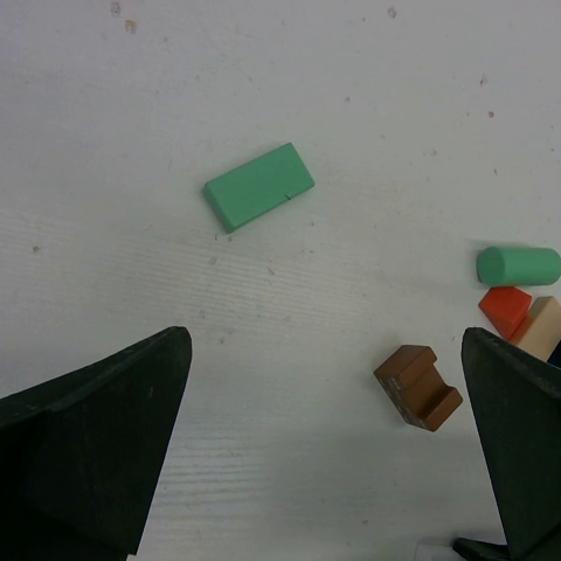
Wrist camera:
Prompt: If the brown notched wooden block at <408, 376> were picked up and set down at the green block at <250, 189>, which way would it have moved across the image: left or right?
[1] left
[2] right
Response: 1

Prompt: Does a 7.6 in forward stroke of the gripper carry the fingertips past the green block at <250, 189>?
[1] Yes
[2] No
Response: 1

